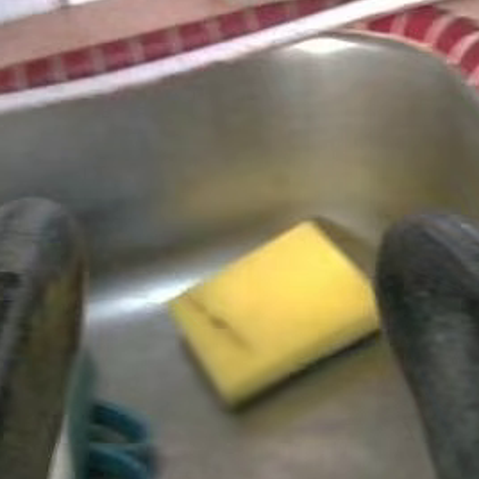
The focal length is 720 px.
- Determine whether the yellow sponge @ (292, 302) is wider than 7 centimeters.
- Yes
